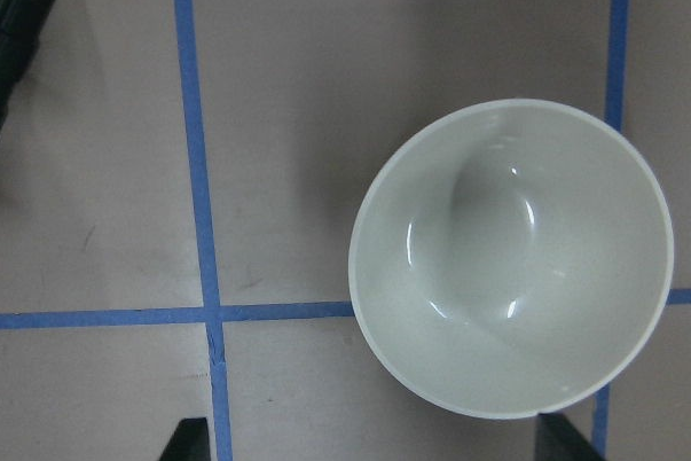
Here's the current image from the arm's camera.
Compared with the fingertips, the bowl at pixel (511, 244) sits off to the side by 10 centimetres to the right.
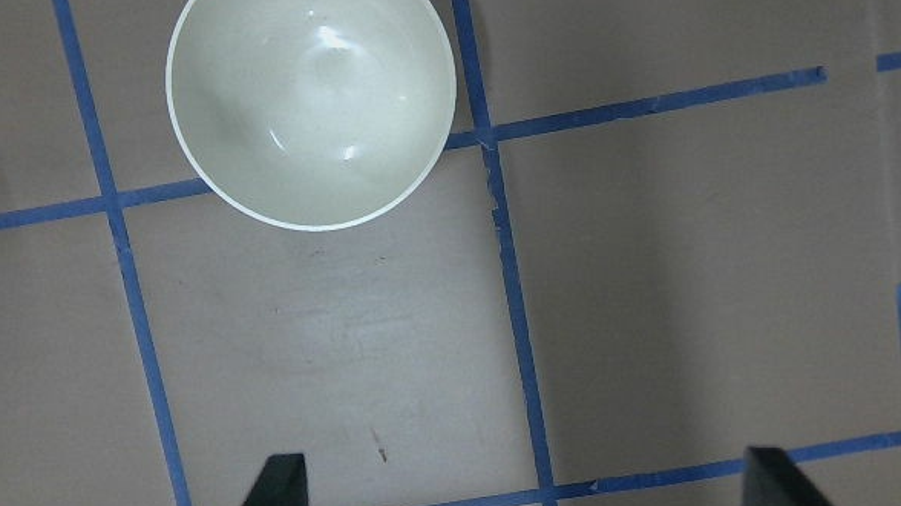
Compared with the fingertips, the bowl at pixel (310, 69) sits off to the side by 11 centimetres to the left.
